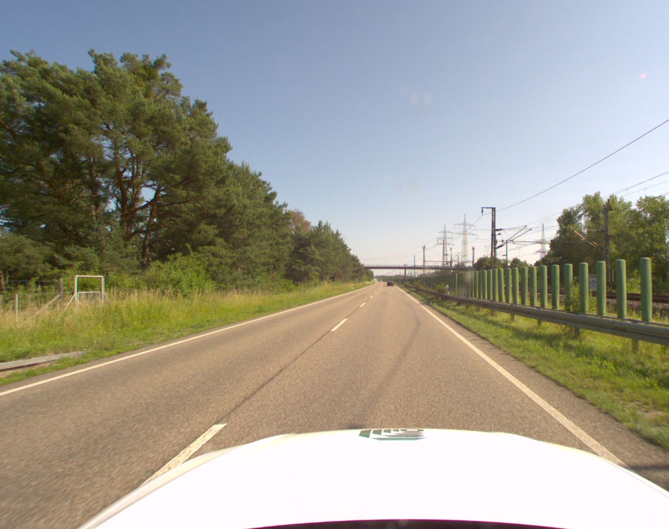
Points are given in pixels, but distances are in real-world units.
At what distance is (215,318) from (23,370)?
9.51 metres

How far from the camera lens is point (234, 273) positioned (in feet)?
99.8

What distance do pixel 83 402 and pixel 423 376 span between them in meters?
4.70

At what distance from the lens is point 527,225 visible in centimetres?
4626

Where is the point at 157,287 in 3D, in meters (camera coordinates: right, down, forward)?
(-7.73, 1.06, 18.98)

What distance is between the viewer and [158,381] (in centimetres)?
670

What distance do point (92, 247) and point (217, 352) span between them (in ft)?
59.9

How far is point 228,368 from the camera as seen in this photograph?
7394mm

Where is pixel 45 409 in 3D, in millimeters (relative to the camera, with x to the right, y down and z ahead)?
(-3541, 1795, 5428)

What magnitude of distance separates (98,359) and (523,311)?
11.0 metres

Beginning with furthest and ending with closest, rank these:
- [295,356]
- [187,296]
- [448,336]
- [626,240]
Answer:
[626,240], [187,296], [448,336], [295,356]

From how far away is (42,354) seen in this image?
9.59 metres

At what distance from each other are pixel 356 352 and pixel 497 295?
839 cm

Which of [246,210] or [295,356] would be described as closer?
[295,356]

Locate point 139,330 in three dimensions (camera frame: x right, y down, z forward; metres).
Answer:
(-5.93, 2.05, 13.21)

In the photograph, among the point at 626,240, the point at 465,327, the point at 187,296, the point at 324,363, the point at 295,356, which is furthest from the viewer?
the point at 626,240

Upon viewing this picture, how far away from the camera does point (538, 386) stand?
207 inches

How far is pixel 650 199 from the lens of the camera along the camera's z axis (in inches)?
2047

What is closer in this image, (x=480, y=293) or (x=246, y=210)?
(x=480, y=293)

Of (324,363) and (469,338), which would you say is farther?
(469,338)

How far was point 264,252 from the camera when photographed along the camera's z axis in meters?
35.6

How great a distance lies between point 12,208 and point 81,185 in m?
3.89

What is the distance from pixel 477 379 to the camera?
19.0ft
